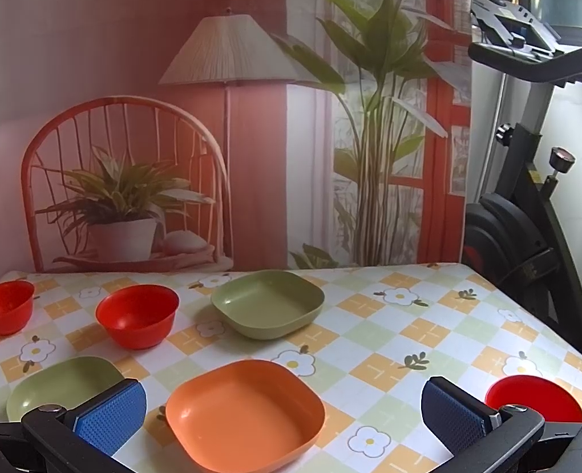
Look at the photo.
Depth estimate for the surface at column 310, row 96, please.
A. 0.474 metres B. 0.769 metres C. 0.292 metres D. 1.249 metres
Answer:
B. 0.769 metres
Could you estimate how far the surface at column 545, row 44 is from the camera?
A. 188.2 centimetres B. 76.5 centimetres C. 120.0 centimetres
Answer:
B. 76.5 centimetres
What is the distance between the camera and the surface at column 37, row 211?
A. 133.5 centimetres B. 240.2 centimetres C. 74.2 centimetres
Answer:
C. 74.2 centimetres
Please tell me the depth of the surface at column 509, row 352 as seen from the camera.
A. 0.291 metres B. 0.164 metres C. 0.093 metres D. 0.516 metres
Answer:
D. 0.516 metres
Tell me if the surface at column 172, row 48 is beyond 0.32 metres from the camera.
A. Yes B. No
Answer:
A. Yes
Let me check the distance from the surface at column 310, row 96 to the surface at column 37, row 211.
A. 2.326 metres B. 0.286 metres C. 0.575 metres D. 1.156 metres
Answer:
C. 0.575 metres
